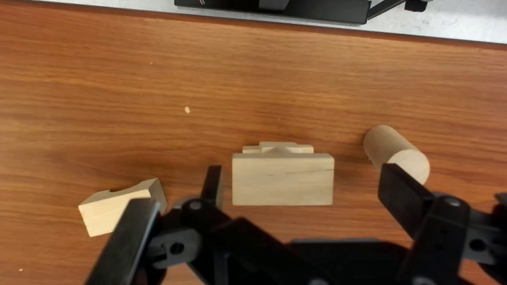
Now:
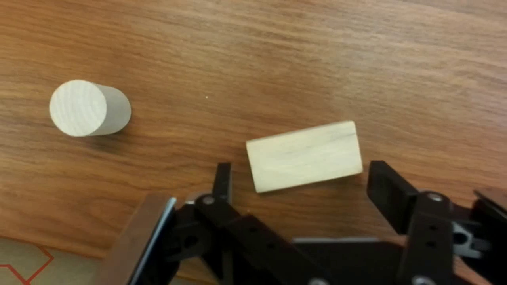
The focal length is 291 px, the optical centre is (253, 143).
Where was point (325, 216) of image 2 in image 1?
out of view
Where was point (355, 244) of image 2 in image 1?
on the gripper
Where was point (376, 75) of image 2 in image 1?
hidden
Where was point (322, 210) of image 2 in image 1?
out of view
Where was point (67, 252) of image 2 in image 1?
out of view
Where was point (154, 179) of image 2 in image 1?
out of view
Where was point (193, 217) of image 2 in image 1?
on the gripper
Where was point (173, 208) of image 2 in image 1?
on the gripper
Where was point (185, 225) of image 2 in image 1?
on the gripper
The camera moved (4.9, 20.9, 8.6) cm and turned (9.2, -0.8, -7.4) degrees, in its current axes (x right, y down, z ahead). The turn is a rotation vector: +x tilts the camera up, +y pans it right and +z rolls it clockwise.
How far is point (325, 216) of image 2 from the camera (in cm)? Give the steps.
Match in image 1: out of view, so can't triangulate
Depth by eye ≈ 18.6 cm
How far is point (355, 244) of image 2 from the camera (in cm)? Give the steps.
Match in image 1: it moves with the camera, so can't triangulate
Depth by eye ≈ 9.4 cm
